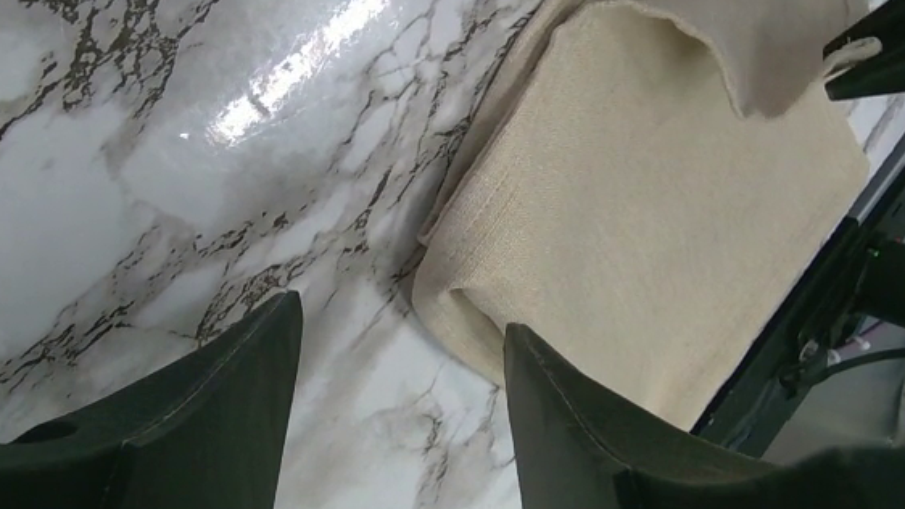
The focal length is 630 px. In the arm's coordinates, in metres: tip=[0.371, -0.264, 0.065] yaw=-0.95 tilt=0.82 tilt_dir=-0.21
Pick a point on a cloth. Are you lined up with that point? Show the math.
Cloth: pixel (657, 165)
Going straight down, the gripper lands at: (308, 279)
Gap right in the picture ≈ 0.167 m
Gap up in the picture ≈ 0.012 m
Picture right, in the arm's axes = (cos(yaw), sin(yaw)) = (cos(-0.95), sin(-0.95)) = (0.582, -0.813)
Picture up, in the arm's axes = (-sin(yaw), cos(yaw)) = (0.813, 0.582)
Move = gap right × picture right + gap up × picture up = 0.167 × (0.582, -0.813) + 0.012 × (0.813, 0.582) = (0.107, -0.129) m
Target = tip + move = (0.371, -0.264) + (0.107, -0.129) = (0.478, -0.393) m
Length of the move = √(0.107² + (-0.129)²) = 0.168 m
Lined up (within 0.02 m)? 0.168 ≥ 0.02, so no
